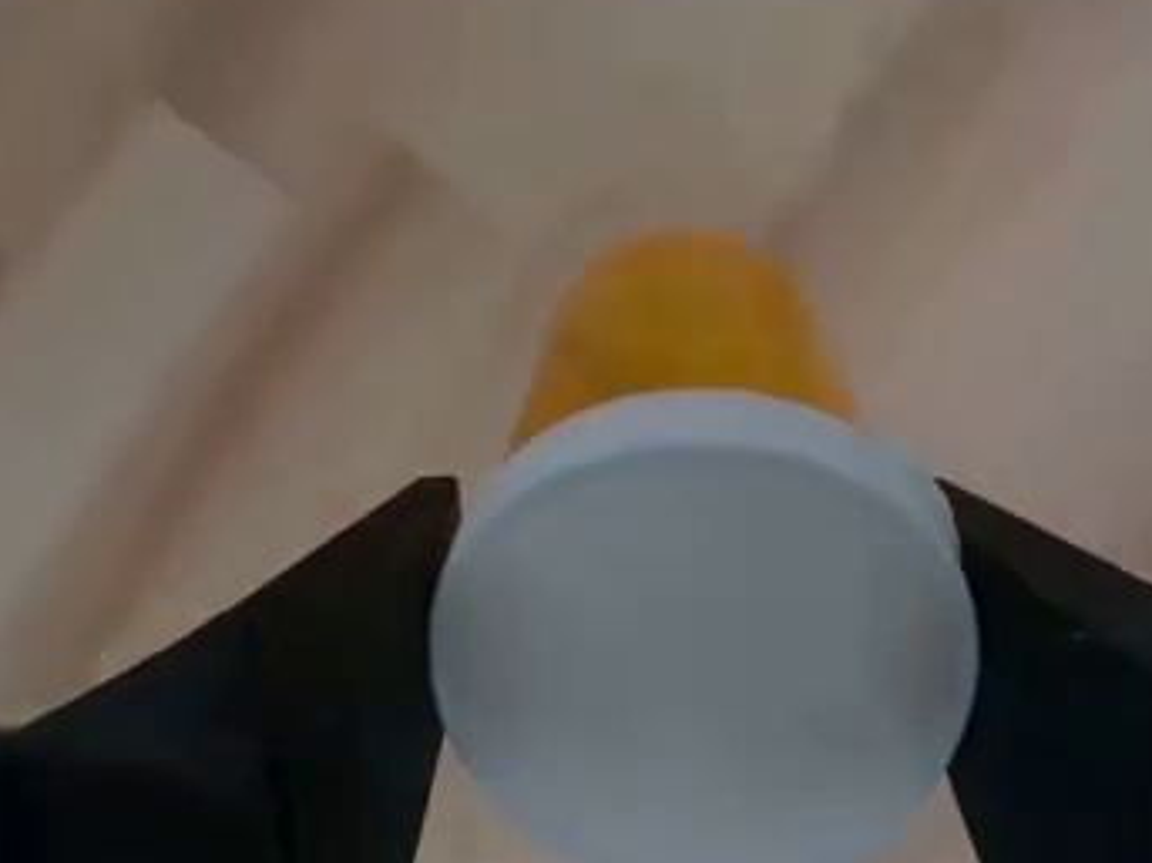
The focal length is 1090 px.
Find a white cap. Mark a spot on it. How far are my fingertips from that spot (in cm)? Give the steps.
Where the fingertips would meet: pixel (692, 543), depth ≈ 11.0 cm
White cap: pixel (706, 646), depth ≈ 8.8 cm
Forward = object depth - fingertip depth = 8.8 - 11.0 = -2.2 cm
Right of the fingertips ≈ -0.1 cm
Down from the fingertips ≈ 0.5 cm
Distance = √(forward² + right² + down²) = √((-2.2)² + (-0.1)² + 0.5²) = 2.3 cm
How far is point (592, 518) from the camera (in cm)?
8.6
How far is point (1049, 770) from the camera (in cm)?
7.7
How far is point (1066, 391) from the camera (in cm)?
26.8
